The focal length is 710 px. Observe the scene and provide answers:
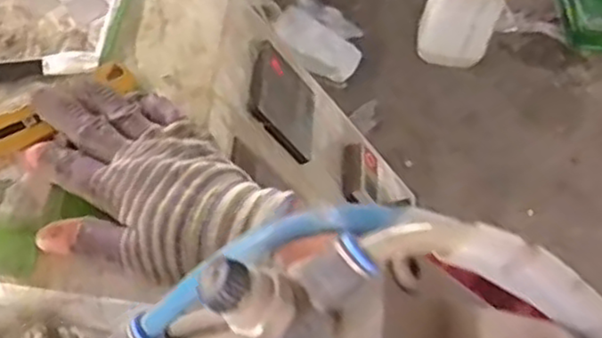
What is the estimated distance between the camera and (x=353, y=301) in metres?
0.200

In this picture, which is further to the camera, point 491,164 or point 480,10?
point 491,164

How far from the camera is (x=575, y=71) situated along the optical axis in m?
1.954

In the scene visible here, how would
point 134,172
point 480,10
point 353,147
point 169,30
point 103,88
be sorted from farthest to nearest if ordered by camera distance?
point 480,10, point 353,147, point 169,30, point 103,88, point 134,172

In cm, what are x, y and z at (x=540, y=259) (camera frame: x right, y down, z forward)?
(6.0, 2.3, 19.2)

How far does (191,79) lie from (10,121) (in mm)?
126

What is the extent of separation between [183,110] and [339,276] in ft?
0.940

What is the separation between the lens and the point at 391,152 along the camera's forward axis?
193.9cm

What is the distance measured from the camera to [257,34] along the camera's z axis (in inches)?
21.63

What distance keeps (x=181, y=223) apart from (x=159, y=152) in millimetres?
51

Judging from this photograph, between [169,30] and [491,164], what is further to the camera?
[491,164]

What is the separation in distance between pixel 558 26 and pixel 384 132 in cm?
57.8

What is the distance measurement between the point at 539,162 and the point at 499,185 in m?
0.135

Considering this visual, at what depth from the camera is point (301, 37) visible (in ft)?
5.955

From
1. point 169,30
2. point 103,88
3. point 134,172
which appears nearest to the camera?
point 134,172

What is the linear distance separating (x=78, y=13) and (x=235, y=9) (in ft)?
0.394

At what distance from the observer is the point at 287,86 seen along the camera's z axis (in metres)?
0.551

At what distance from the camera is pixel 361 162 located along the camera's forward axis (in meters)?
0.622

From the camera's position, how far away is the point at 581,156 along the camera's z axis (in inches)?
72.25

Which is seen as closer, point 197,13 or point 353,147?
point 197,13

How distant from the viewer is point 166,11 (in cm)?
52.1

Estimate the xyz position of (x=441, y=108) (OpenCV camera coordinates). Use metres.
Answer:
(0.364, -0.161, 1.972)

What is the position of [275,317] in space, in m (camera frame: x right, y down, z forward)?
(-0.007, 0.039, 0.186)
